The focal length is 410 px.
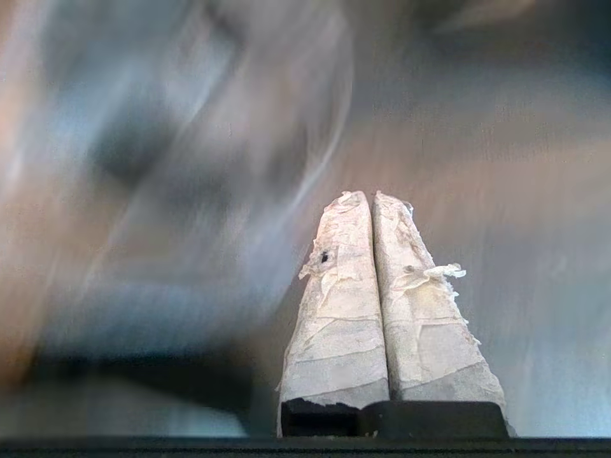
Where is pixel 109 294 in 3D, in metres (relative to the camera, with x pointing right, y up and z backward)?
(-0.295, -0.099, -0.639)

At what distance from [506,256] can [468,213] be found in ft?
0.412

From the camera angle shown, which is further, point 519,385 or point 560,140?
point 519,385

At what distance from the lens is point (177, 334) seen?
67.2 centimetres

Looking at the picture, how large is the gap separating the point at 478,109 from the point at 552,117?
12.2cm

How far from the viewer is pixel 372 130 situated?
58.4 centimetres

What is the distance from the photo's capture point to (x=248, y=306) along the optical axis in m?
0.675

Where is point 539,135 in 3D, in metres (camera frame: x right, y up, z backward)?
(0.361, 0.145, -0.609)

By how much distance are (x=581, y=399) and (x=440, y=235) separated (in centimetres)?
56.5

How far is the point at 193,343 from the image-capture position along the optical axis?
0.680 metres

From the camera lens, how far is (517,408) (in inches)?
33.40

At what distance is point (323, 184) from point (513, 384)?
602mm

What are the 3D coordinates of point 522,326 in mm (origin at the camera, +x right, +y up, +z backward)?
(420, -189, -766)

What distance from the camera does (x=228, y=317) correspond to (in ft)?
2.220

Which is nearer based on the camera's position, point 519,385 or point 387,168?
point 387,168

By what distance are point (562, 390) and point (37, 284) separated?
1003 millimetres

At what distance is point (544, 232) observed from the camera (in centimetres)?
68.4

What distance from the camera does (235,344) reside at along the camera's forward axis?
698 mm

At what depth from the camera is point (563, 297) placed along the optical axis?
29.50 inches

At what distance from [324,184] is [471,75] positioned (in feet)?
0.852

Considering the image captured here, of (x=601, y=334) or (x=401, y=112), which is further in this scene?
(x=601, y=334)
